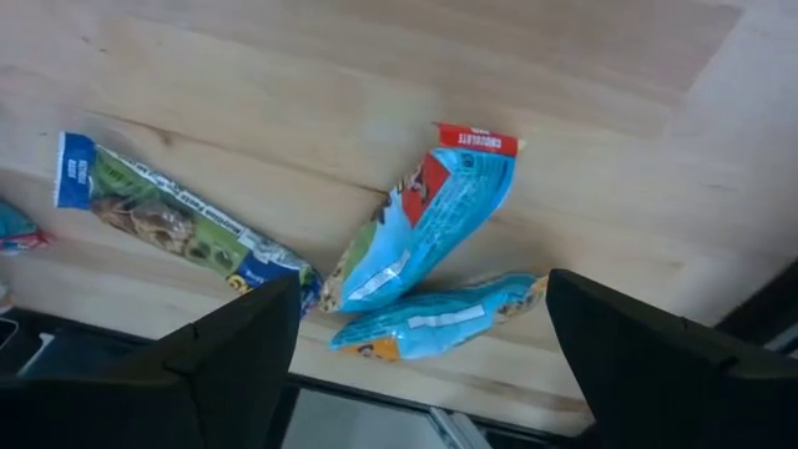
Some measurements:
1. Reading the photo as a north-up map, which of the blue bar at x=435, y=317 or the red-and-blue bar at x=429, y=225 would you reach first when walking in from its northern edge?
the red-and-blue bar
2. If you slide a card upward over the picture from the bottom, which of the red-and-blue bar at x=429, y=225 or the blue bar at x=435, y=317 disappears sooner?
the blue bar
